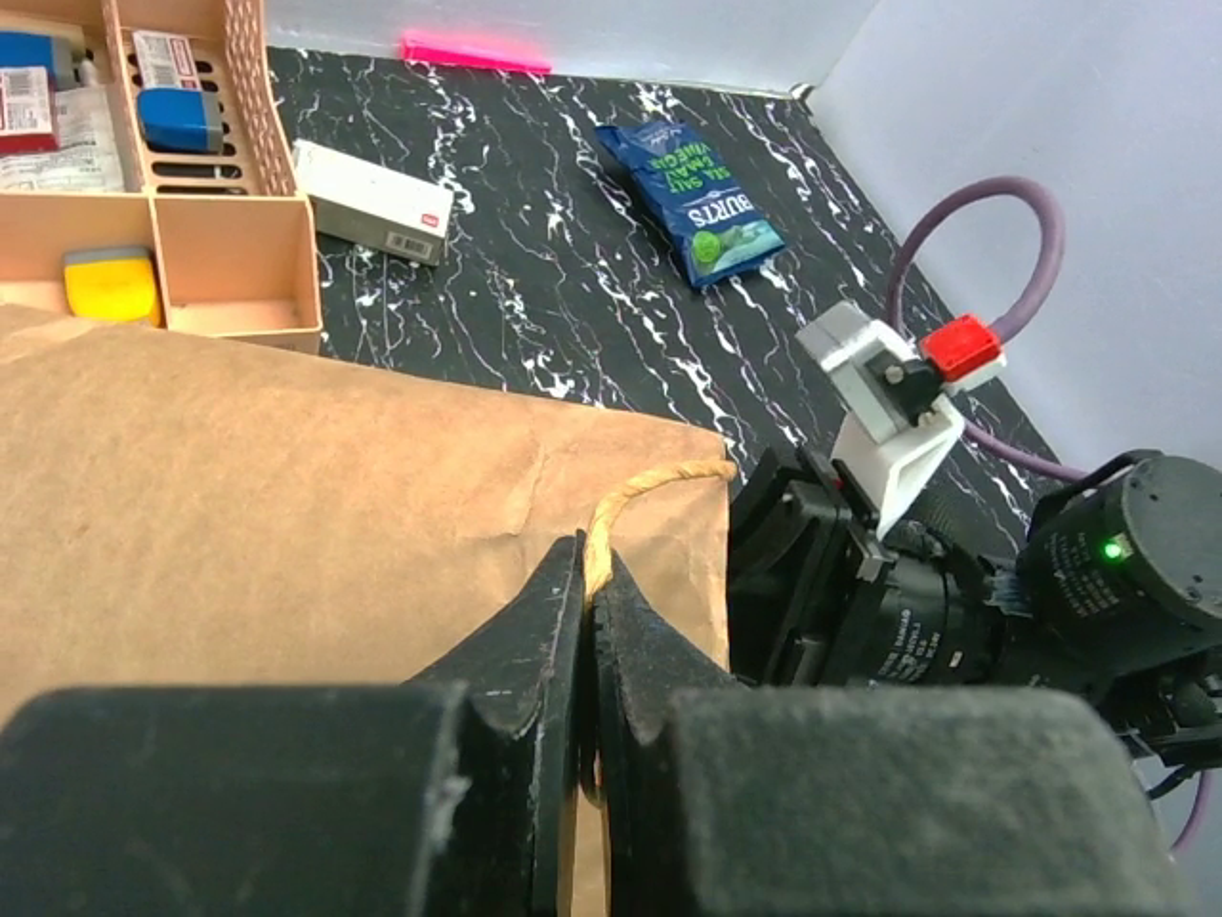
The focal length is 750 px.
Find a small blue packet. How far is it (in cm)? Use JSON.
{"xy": [722, 237], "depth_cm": 69.7}
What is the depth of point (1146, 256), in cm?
71.2
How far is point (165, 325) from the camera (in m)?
0.424
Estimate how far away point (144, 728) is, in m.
0.032
